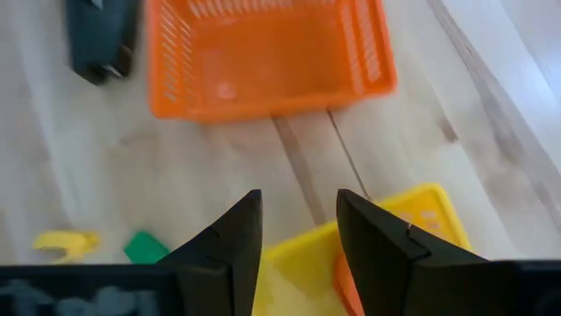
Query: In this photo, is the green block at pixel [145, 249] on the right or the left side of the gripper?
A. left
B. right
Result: A
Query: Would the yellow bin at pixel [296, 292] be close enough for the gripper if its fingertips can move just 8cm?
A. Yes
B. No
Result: B
